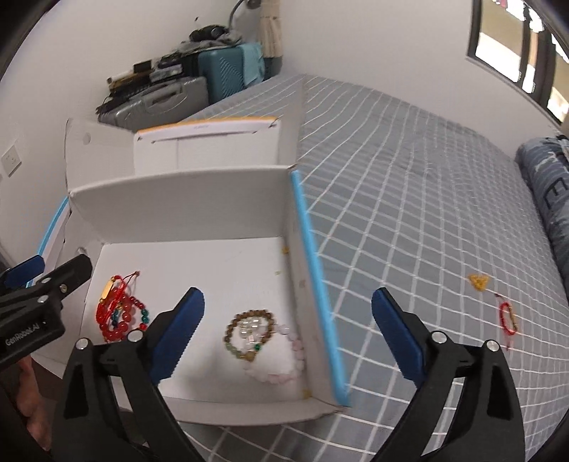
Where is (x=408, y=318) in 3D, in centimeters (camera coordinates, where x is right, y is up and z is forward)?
(5.0, -3.7, 7.8)

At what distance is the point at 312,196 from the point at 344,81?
0.923 metres

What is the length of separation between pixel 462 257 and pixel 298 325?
0.330 metres

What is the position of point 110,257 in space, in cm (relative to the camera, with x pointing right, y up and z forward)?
(-29.3, -4.2, 26.5)

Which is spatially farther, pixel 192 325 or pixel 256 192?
pixel 256 192

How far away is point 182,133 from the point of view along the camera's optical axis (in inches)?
15.57

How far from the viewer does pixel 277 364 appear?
0.204 m

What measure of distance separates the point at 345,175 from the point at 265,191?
0.263 meters

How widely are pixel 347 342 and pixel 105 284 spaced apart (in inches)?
13.73

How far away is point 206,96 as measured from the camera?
75.5 centimetres

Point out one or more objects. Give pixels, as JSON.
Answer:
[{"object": "small red bracelet", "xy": [508, 318]}, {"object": "rolled blue-grey quilt", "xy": [548, 199]}, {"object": "dark-framed window", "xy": [516, 53]}, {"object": "brown bead bracelet", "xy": [249, 334]}, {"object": "pale pink bead bracelet", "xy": [285, 363]}, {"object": "little yellow ornament", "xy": [478, 281]}]

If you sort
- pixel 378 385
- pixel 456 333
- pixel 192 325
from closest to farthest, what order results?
1. pixel 192 325
2. pixel 378 385
3. pixel 456 333

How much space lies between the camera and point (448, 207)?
0.422 m

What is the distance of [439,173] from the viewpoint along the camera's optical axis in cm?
52.3

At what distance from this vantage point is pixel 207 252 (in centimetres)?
29.1

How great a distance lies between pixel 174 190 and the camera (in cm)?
23.2

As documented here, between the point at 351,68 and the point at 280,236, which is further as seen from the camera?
the point at 351,68

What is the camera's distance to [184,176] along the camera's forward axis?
0.220 meters
